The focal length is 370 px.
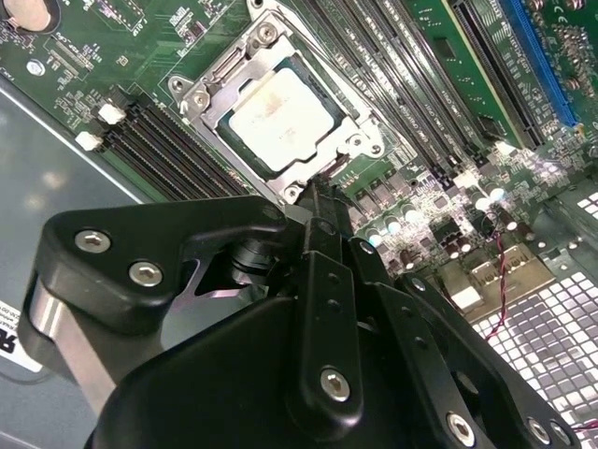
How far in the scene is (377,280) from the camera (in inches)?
4.30

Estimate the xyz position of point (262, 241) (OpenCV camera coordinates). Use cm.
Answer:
(-1.0, 0.5, 10.6)

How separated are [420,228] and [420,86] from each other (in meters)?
0.087

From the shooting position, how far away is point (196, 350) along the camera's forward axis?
0.210ft

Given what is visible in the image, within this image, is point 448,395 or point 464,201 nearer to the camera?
point 448,395

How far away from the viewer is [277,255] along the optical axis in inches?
4.40

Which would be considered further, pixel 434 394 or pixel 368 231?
pixel 368 231

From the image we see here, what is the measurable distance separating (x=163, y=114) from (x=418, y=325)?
0.164 meters

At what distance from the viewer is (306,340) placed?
0.070m

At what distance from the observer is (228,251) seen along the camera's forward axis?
0.354ft

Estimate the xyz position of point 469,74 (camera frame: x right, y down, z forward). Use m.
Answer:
(0.075, -0.065, 0.161)

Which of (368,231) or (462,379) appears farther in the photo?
(368,231)

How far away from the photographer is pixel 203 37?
175 millimetres

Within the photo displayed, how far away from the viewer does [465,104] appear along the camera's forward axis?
0.617 feet

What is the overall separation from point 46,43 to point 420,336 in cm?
20.7

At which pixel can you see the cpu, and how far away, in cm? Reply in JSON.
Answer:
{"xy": [278, 116], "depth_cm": 18.7}

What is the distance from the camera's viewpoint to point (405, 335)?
83 millimetres
